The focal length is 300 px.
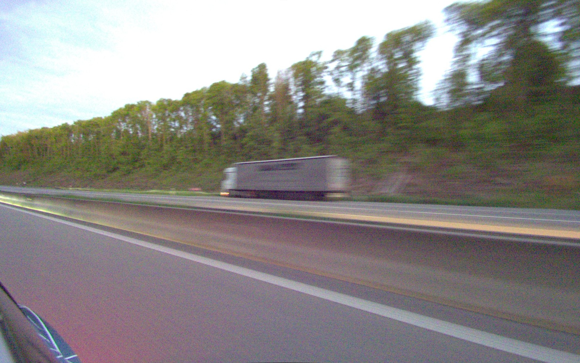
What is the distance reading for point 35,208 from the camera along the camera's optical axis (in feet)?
59.7

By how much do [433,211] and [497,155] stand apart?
90.5 ft

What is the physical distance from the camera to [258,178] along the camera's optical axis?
109 feet

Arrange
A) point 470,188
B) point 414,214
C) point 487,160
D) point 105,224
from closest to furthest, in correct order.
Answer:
point 105,224 → point 414,214 → point 470,188 → point 487,160

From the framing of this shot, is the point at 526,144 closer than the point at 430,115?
Yes

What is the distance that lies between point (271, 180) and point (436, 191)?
19.3m

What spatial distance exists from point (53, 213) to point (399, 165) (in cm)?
4089

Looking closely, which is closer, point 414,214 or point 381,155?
point 414,214

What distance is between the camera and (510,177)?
3305 centimetres

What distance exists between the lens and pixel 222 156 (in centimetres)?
7909

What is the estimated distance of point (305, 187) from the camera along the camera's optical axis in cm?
2868

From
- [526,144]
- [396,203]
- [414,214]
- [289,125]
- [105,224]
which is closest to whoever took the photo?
[105,224]

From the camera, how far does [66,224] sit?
11.5m

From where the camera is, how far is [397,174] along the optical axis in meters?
41.5

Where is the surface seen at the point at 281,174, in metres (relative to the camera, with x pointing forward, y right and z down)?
(30.82, -0.46, -0.61)

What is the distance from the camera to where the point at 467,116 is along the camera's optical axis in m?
52.5

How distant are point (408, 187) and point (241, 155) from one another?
1786 inches

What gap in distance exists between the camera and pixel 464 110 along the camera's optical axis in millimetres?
53627

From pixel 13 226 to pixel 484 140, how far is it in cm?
5276

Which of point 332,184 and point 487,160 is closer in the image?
point 332,184

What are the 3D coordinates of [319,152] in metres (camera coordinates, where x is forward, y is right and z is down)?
(63.25, 7.14, -5.61)

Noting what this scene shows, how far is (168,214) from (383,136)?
54395 millimetres

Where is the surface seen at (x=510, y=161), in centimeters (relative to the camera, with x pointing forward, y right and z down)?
(3623, 2708, -217)
